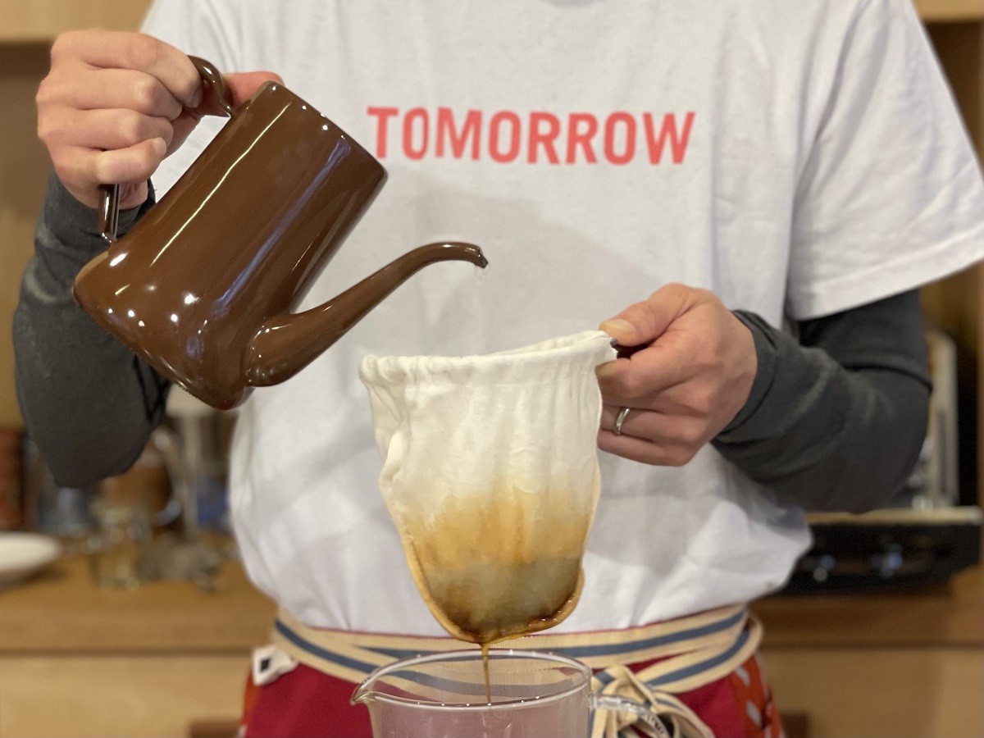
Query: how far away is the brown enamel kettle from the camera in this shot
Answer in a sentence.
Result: The brown enamel kettle sits about 33.8 inches away.
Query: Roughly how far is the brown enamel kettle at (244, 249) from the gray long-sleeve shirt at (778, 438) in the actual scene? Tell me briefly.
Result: Somewhere around 13.3 inches.
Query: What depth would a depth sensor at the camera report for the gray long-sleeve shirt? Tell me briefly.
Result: About 40.3 inches from the camera.
